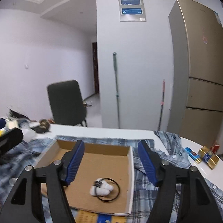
(1) Which of the two, the point at column 85, row 104 or the point at column 122, row 98, is further from the camera?
Solution: the point at column 85, row 104
(2) Between the point at column 96, row 120 and the point at column 173, row 116, which is nearer the lens?
Solution: the point at column 173, row 116
(3) If I'm looking through this camera, how far away is the point at column 143, row 188, in inches?
Solution: 7.0 in
(4) Give me the depth of the point at column 110, row 47. (in inches)
Solution: 45.1 in
(5) Give the depth of the point at column 101, row 148 relative to the camera. (in inches)
Solution: 11.2 in
(6) Work out how far the point at column 122, row 98 is from the point at column 96, row 120. (in inches)
Solution: 42.1 in
